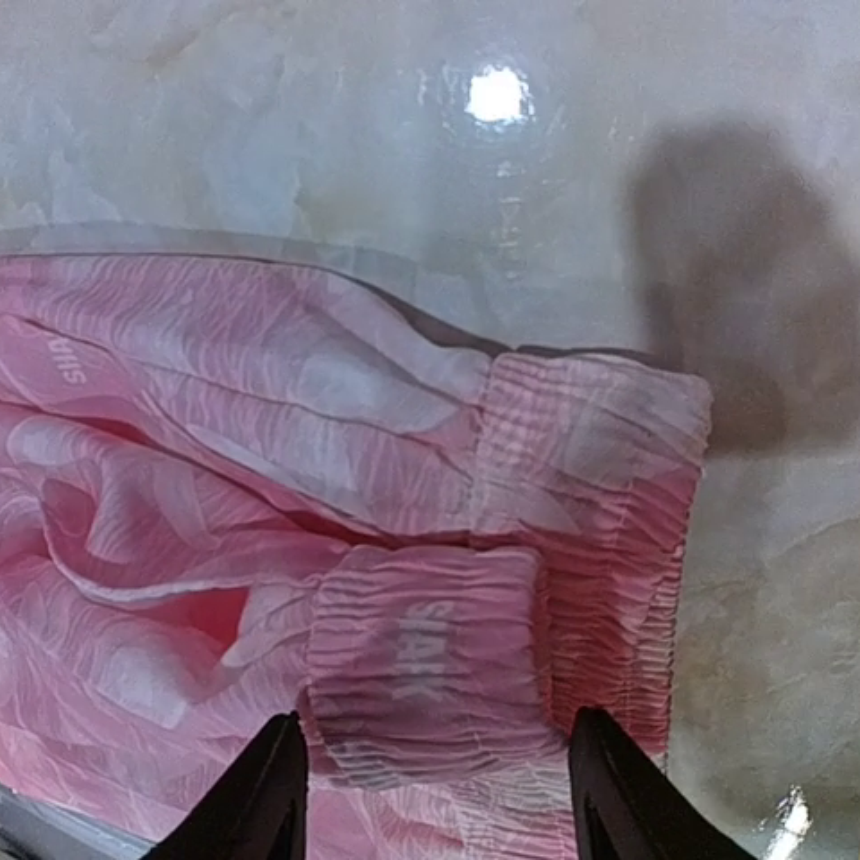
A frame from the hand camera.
**How far above or below the gripper's pointing line does the pink garment at x=180, y=500 sit in the in-hand camera? Use a full sentence.**
In end-effector coordinates, the vertical delta from the gripper's pointing axis to the pink garment at x=180, y=500 is 0.5 in up.

**Measured only along the gripper's pointing direction, how far away from the fingertips is the pink garment at x=180, y=500? Use a full sentence.**
Along the gripper's pointing direction, the pink garment at x=180, y=500 lies ahead of the fingertips by 2.2 in.

**Where's the pink garment at x=180, y=500 relative to the claw, left or right? Use a full sentence.**
Horizontally, the pink garment at x=180, y=500 is offset from the gripper to the left.

